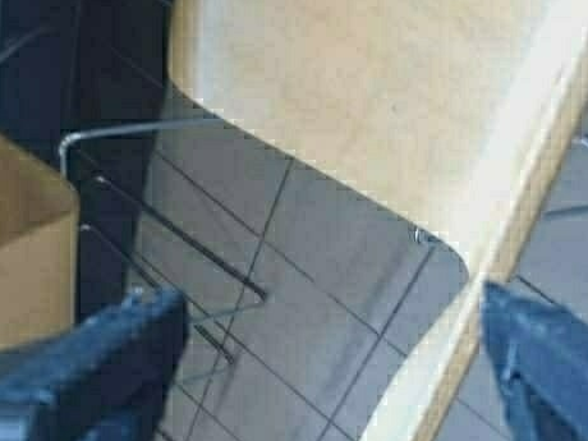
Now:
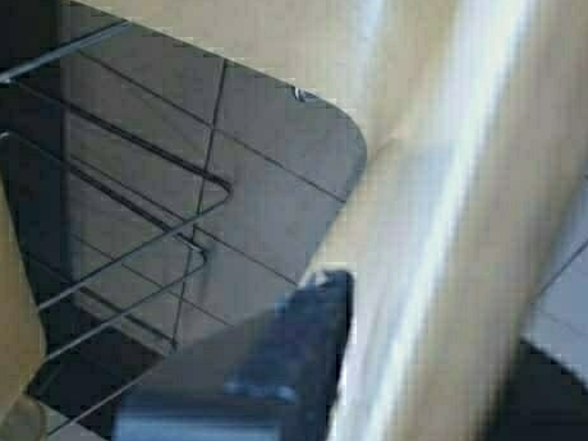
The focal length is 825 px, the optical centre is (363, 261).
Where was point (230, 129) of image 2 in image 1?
[275, 241]
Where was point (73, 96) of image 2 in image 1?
[152, 199]
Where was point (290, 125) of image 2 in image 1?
[327, 244]
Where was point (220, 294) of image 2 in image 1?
[236, 403]
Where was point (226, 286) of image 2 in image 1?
[243, 396]
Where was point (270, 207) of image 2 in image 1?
[296, 319]
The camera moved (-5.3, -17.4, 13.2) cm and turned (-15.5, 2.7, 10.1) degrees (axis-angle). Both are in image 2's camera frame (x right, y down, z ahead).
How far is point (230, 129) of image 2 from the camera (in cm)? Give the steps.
In image 1: (275, 241)
Lens distortion: small
Corrected for the turn = (275, 241) rotated by (15.5, -2.7, -10.1) degrees = (208, 31)
Parallax in y = 31 - 129 = -98 px
Pixels from centre = 31 - 261 = -230 px
Depth = (focal length · move down - pixels from centre · move ahead) / parallax = (825 · (-17.4) - (-230) · 13.2) / (-98) = (-14355 - (-3036)) / (-98) = -11319 / (-98) = 115.5 cm
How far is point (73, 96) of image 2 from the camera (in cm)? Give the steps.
In image 1: (152, 199)
Lens distortion: small
Corrected for the turn = (152, 199) rotated by (15.5, -2.7, -10.1) degrees = (69, 8)
Parallax in y = 8 - 96 = -88 px
Pixels from centre = 8 - 261 = -253 px
Depth = (focal length · move down - pixels from centre · move ahead) / parallax = (825 · (-17.4) - (-253) · 13.2) / (-88) = (-14355 - (-3339.6)) / (-88) = -11015.4 / (-88) = 125.2 cm
